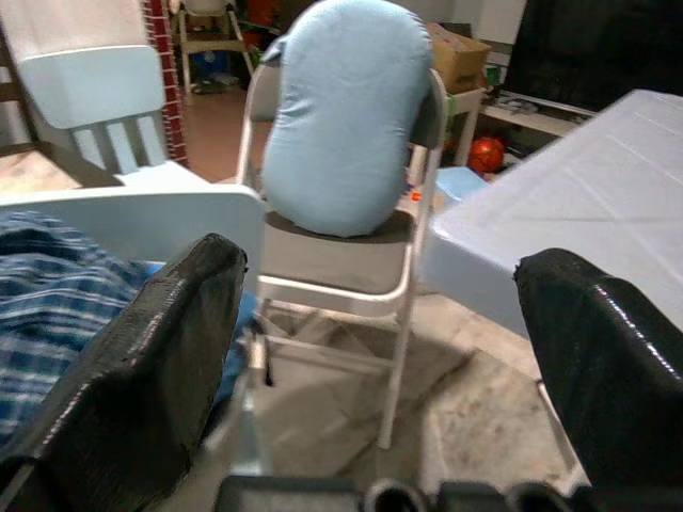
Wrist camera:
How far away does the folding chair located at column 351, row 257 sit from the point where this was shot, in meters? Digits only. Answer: 0.849
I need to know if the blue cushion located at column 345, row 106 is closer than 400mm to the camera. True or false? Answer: False.
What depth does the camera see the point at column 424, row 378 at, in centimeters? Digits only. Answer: 112.0
